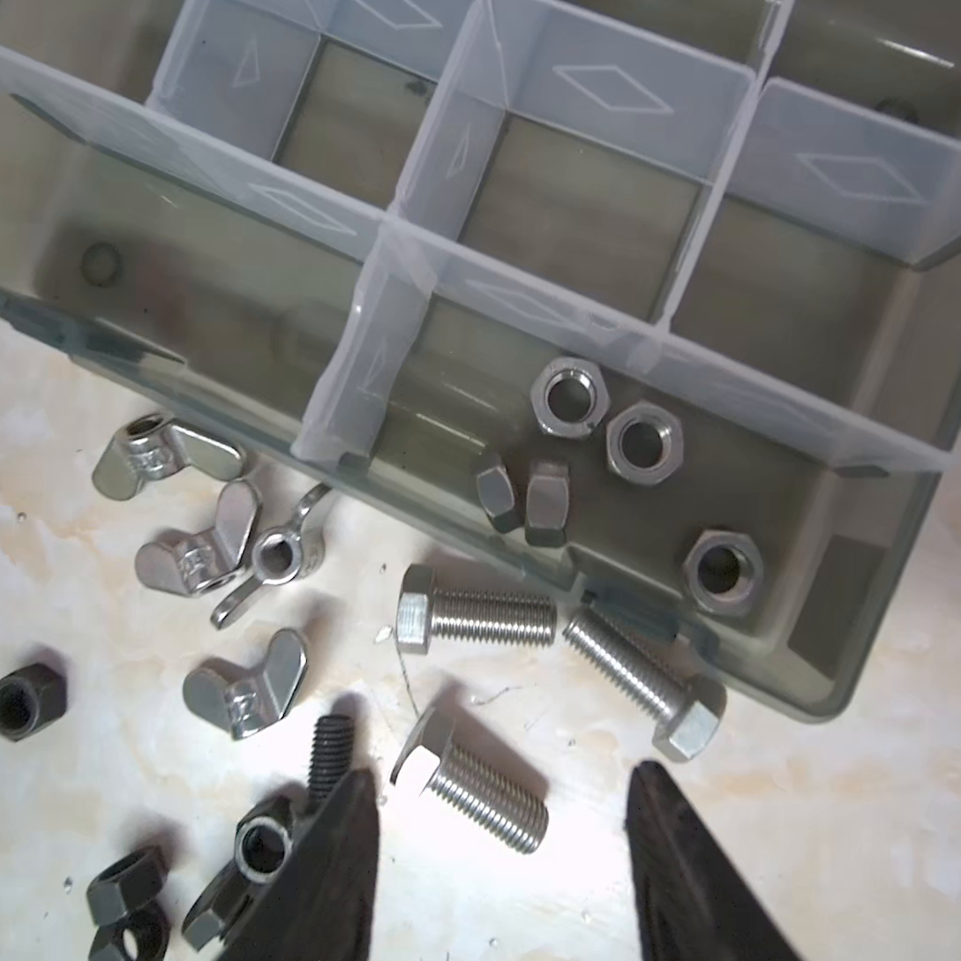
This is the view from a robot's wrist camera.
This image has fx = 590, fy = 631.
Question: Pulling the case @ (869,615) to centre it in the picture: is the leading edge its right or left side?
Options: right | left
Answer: left

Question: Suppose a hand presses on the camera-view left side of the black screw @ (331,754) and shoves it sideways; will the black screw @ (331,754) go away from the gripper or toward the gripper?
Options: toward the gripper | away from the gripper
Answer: toward the gripper

